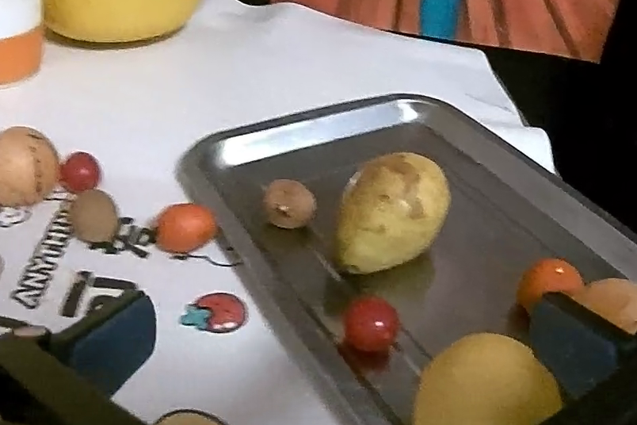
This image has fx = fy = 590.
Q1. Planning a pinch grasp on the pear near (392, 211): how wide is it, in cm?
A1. 5.2 cm

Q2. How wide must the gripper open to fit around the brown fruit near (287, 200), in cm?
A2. 2.7 cm

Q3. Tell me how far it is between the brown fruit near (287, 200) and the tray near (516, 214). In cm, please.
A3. 14.5 cm

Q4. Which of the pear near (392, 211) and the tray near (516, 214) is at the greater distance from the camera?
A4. the tray

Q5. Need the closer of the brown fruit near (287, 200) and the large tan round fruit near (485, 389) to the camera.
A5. the large tan round fruit

